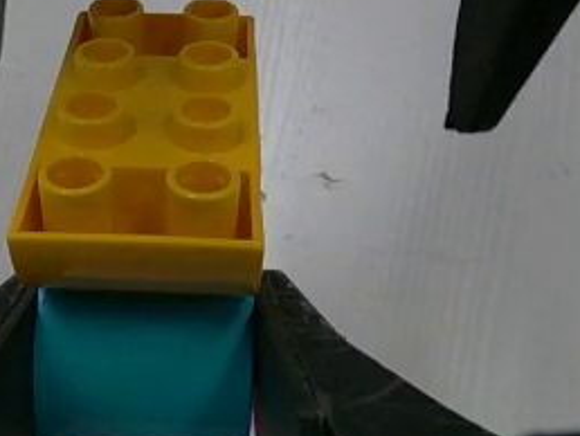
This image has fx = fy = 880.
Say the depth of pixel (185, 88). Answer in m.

0.133 m.

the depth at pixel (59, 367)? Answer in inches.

4.9 in.

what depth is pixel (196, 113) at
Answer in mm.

127 mm.

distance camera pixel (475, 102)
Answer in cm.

15.2 cm.

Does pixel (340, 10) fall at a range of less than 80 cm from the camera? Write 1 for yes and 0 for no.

1

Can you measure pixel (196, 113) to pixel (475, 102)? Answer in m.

0.051 m.

